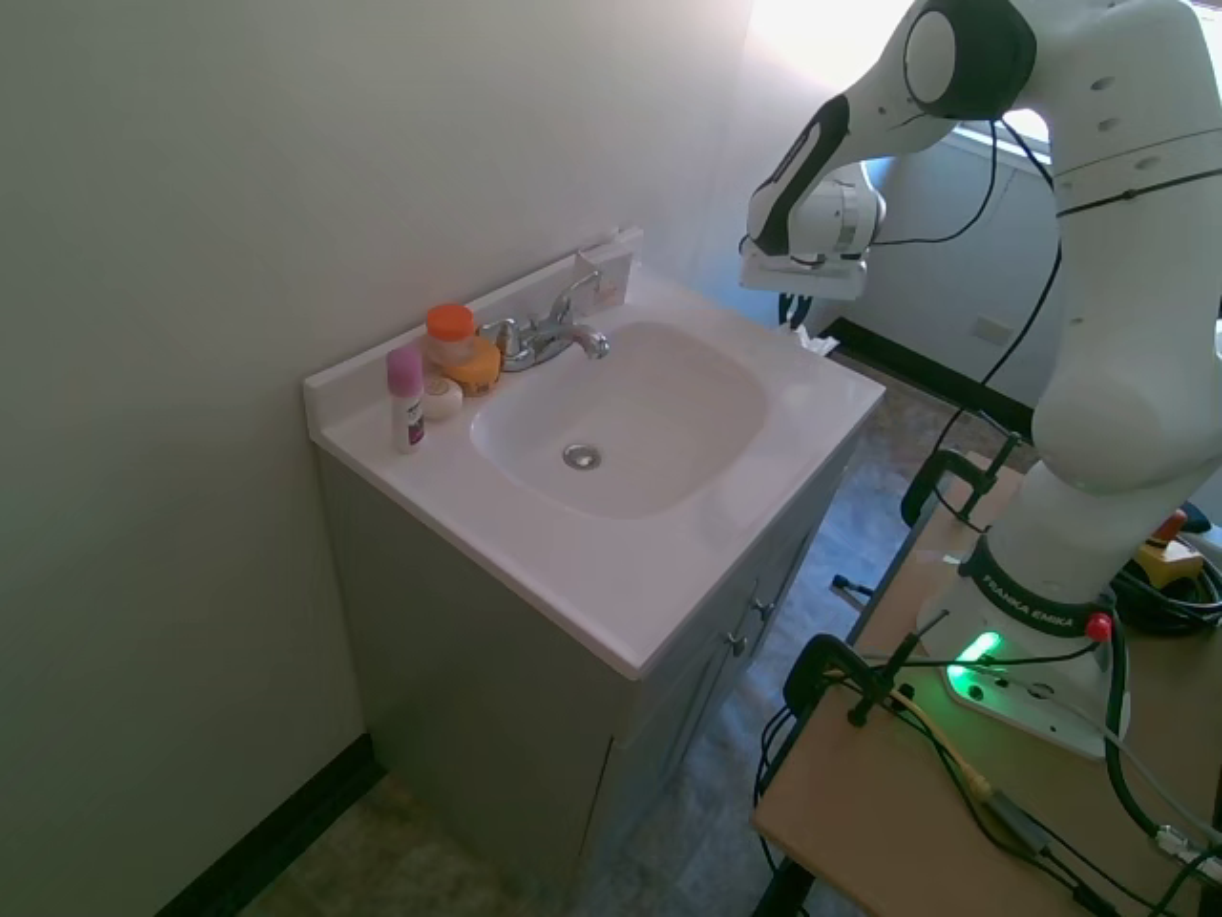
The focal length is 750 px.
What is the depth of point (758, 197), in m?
0.997
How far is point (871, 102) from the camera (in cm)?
80.1
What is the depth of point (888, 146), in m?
0.823
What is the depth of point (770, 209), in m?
0.969
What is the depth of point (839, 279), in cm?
117.1
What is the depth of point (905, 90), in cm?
77.1
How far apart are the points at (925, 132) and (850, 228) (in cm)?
19.5
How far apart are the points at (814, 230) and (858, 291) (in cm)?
23.6
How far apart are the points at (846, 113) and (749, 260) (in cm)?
35.8
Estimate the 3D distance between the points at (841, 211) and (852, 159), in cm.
13.3
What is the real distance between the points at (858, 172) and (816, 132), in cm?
16.4
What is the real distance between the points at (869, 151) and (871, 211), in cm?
15.9
